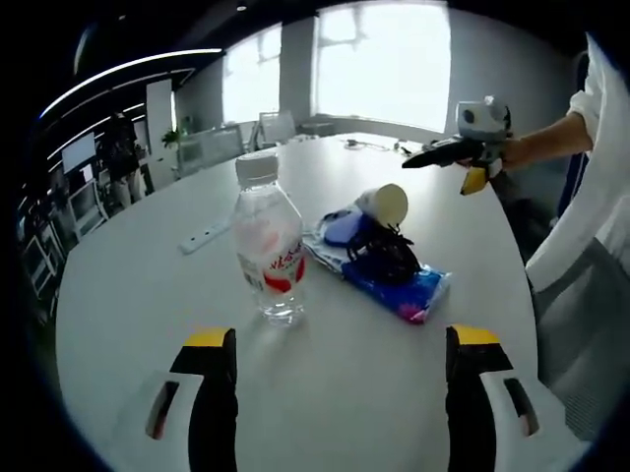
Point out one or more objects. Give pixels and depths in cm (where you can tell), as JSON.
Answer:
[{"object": "blue packet", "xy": [400, 288], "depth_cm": 24.9}, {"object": "white table", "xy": [138, 295]}, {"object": "clear water bottle", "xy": [270, 251]}, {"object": "black cable coil", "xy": [382, 258]}, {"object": "paper cup", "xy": [384, 205], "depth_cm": 32.0}, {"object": "white power strip", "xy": [205, 236], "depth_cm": 35.3}]

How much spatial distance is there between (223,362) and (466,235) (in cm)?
45.6

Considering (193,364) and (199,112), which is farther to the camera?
(199,112)

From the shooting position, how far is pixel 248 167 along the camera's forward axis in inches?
4.84

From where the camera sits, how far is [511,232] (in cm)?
40.5

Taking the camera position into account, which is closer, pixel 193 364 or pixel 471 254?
pixel 193 364

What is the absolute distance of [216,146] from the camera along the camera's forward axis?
5.212 feet

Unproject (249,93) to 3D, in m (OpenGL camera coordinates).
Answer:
(-1.521, 2.647, -2.793)

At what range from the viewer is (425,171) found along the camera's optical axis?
76.7 centimetres

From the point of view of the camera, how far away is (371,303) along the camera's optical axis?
0.247 m

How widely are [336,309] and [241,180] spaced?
0.177 metres

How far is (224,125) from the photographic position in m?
3.434

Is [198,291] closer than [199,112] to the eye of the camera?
Yes

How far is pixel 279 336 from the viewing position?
205mm

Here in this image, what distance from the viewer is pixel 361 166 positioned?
74.2cm

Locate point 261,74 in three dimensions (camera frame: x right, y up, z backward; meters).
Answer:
(-1.230, 2.812, -2.480)

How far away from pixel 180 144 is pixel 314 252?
2.193m

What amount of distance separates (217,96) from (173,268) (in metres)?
4.820
